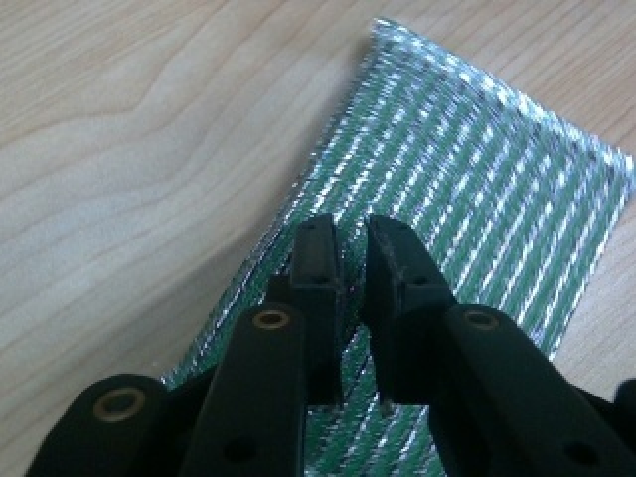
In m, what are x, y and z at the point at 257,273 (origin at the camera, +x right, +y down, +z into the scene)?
(-0.015, 0.009, 0.108)

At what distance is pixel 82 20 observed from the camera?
0.435 ft

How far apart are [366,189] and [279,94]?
0.149ft

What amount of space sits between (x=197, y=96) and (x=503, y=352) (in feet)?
0.369

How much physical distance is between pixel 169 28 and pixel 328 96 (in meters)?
0.055

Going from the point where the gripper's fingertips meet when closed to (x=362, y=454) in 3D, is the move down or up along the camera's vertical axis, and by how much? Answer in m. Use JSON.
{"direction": "down", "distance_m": 0.045}

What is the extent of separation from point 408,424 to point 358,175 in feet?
0.210

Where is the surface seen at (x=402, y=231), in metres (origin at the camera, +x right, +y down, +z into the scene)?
(0.019, -0.002, 0.096)

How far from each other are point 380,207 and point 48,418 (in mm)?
106

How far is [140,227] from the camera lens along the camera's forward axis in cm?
12.4

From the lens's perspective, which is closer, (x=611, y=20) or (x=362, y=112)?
(x=362, y=112)

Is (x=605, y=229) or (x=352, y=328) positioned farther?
(x=605, y=229)

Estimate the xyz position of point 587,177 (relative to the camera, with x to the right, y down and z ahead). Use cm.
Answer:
(7.7, -1.7, 12.4)

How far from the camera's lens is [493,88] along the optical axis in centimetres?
12.8

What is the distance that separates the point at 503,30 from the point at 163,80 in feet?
0.377

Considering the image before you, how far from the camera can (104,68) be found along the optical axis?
0.131 meters

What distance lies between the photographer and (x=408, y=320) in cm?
7.5

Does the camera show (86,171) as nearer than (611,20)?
Yes

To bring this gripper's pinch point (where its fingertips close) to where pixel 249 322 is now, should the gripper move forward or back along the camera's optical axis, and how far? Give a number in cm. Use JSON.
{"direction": "back", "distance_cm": 4.2}

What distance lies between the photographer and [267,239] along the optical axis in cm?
11.6

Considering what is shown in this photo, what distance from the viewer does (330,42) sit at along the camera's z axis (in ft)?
0.460

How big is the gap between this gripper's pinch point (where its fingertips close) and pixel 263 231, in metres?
0.029

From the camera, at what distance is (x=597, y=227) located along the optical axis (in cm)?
13.2

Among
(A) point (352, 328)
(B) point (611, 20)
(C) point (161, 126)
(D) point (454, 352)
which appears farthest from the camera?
(B) point (611, 20)

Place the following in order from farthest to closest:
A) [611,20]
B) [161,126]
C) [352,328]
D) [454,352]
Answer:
1. [611,20]
2. [161,126]
3. [352,328]
4. [454,352]

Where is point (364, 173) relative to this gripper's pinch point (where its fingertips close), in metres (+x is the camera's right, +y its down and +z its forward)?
(0.005, -0.024, 0.004)

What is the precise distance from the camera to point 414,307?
0.075 metres
